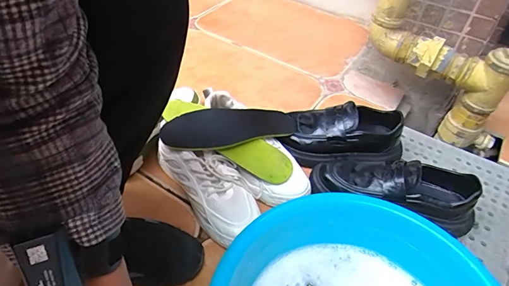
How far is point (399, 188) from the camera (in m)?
0.59
